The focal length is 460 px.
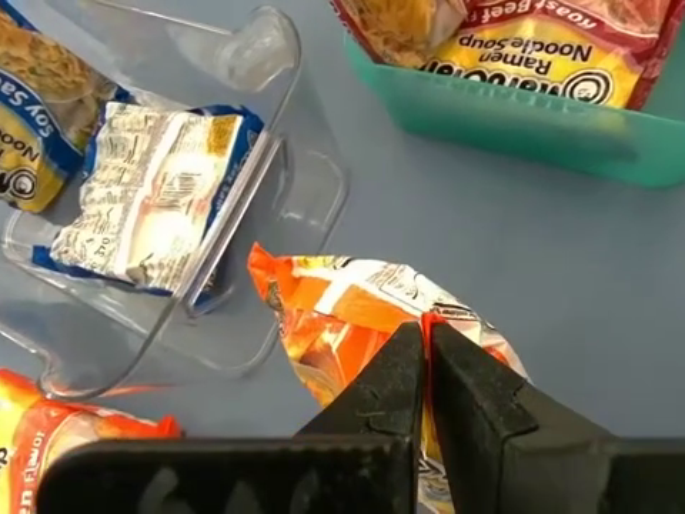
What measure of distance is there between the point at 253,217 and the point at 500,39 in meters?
0.17

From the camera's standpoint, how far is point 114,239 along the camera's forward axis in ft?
0.88

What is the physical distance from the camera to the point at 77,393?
0.28 metres

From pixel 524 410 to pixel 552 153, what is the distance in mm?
200

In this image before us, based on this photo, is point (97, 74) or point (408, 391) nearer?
point (408, 391)

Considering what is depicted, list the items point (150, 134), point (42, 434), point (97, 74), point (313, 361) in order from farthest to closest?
point (97, 74) → point (150, 134) → point (42, 434) → point (313, 361)

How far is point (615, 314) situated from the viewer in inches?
8.32

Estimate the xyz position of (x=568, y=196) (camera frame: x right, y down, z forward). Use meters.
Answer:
(0.120, -0.032, 0.234)

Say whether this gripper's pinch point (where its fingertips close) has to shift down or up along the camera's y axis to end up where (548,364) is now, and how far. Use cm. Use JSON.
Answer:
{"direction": "down", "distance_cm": 3.2}

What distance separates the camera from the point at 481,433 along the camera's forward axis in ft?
0.21

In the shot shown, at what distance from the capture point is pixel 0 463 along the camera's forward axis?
9.56 inches

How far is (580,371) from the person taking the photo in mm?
210

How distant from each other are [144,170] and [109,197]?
2.7 cm

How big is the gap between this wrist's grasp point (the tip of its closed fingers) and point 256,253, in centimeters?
9.3

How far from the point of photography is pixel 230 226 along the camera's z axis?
25.5 cm

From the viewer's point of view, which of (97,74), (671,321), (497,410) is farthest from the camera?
(97,74)

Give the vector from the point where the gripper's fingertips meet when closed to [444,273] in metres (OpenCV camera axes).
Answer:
(0.035, -0.011, 0.135)

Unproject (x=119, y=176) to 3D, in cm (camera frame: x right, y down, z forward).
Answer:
(-13.2, -4.8, 28.6)

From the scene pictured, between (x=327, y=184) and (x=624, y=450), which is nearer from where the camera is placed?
(x=624, y=450)

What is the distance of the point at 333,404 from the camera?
0.218 feet

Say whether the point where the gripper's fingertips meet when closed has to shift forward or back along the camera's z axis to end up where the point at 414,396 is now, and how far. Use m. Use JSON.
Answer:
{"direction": "back", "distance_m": 0.040}

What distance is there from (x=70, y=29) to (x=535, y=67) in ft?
0.93

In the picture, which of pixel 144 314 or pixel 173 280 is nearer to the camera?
pixel 173 280

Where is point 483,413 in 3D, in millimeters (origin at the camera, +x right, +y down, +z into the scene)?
(20, 22, 63)

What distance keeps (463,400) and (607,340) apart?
0.17 metres

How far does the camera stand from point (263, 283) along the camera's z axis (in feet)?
0.58

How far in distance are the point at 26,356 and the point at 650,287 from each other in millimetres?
366
